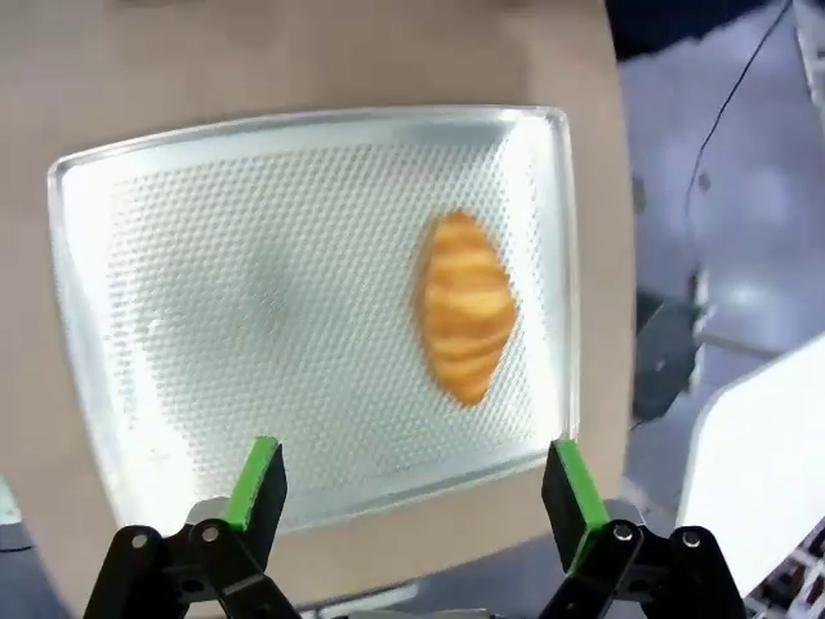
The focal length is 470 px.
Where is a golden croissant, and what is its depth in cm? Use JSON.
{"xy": [467, 306], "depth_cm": 31.7}
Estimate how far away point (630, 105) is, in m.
1.415
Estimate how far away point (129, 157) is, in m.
0.270
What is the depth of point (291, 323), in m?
0.328
